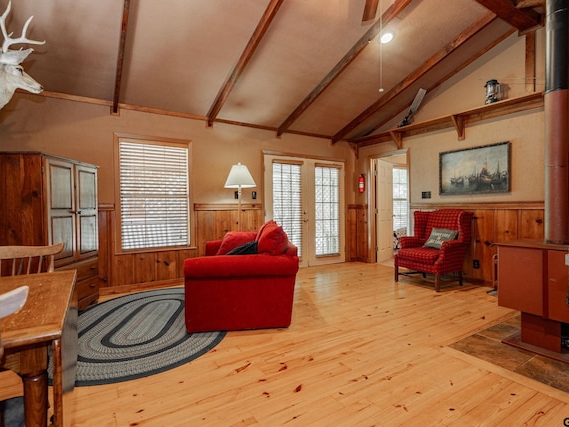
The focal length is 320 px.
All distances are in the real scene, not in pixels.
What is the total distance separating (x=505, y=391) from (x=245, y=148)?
459 centimetres

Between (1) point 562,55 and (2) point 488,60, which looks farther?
(2) point 488,60

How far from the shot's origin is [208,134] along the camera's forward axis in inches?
200

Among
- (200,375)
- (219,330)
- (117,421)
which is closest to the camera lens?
(117,421)

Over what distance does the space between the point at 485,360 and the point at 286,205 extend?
3991 millimetres

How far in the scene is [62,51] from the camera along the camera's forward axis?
3.45 metres

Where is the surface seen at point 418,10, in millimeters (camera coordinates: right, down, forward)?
(1560, -2361, 3650)

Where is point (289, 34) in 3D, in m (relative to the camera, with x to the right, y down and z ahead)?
(0.06, -2.10, 3.73)

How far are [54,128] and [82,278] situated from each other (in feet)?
6.38

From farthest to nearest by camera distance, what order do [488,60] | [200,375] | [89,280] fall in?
[488,60]
[89,280]
[200,375]

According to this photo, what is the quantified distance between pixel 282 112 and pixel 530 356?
4444 millimetres

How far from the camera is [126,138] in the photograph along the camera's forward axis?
4.46m

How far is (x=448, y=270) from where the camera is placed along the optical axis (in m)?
4.19

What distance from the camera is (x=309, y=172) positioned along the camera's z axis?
6.07m

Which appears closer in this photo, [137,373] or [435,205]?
[137,373]

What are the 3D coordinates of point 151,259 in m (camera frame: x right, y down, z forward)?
(-1.91, 0.66, 4.63)

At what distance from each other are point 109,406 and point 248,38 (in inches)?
145

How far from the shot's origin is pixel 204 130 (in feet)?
16.6

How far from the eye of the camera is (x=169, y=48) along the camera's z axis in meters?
3.65

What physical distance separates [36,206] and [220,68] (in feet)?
8.41

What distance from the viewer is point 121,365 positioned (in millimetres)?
2328

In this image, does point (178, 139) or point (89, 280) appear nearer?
point (89, 280)

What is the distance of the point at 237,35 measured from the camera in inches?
143
